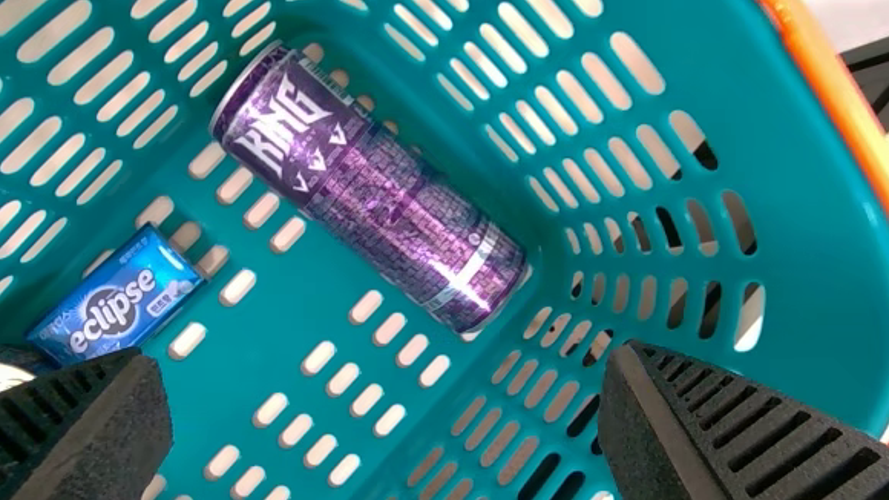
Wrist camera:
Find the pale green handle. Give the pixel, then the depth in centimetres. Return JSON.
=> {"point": null, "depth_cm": null}
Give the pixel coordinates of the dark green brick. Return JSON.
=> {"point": null}
